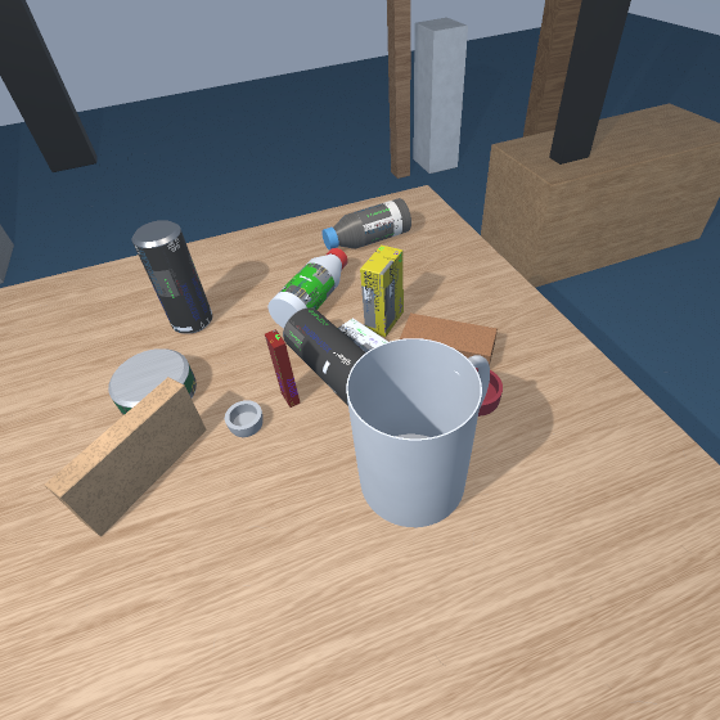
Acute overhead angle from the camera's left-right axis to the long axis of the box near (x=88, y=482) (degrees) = 58°
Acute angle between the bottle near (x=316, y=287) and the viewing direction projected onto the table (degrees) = 32°
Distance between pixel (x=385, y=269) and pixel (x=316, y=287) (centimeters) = 10.9 cm
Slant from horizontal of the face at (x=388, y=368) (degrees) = 90°
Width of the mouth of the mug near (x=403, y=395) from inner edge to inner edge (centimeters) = 9.7 cm
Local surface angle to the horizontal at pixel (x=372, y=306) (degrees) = 90°
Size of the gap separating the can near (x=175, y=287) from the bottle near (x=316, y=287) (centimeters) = 8.1 cm
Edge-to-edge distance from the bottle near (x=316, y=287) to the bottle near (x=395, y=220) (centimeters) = 2.5 cm
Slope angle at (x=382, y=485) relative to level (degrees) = 89°
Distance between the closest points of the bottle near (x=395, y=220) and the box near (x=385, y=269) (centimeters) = 12.5 cm
